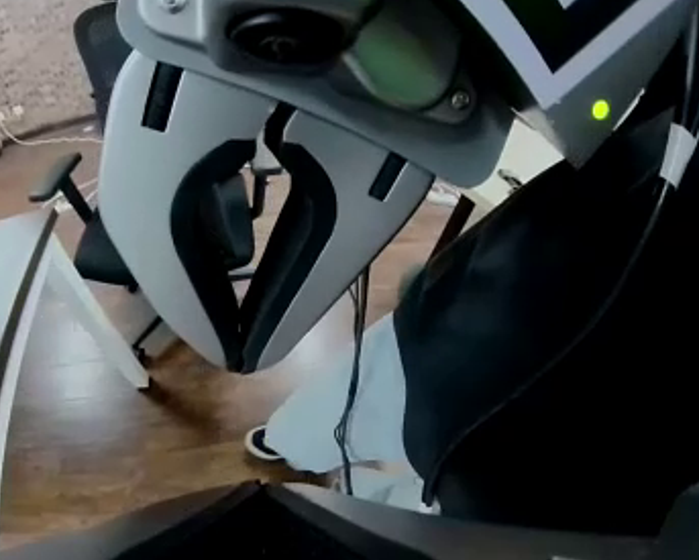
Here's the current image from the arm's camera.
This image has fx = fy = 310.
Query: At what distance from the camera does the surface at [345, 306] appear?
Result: 1.351 m
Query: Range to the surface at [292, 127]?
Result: 0.100 m
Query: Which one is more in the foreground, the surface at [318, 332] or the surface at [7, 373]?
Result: the surface at [7, 373]
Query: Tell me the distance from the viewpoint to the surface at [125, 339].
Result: 0.978 m
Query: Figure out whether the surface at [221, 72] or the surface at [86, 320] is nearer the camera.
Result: the surface at [221, 72]
